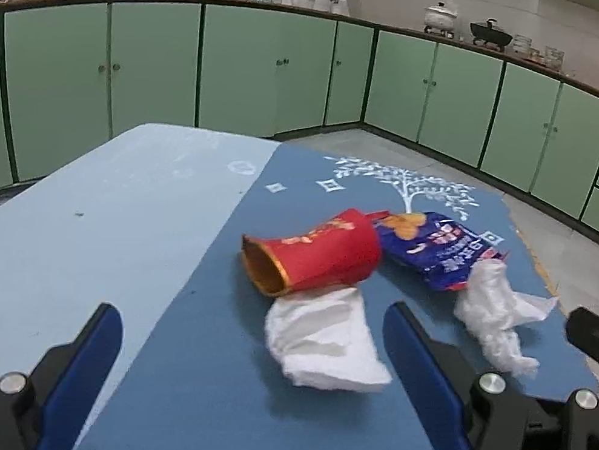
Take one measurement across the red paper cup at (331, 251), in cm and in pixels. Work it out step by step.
True size ≈ 8.9 cm
Edge pixels: (247, 273), (378, 240)
Size in pixels = sqrt((378 - 247)^2 + (273 - 240)^2) = 135 px
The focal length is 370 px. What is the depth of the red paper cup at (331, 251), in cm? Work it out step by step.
Distance from the camera = focal length * true size / size in pixels = 370 * 8.9 / 135 = 24.4 cm
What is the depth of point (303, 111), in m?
2.186
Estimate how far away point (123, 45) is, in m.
1.355
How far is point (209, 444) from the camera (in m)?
0.150
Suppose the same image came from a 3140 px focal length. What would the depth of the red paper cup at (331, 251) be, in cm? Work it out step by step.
Distance from the camera = focal length * true size / size in pixels = 3140 * 8.9 / 135 = 207.0 cm
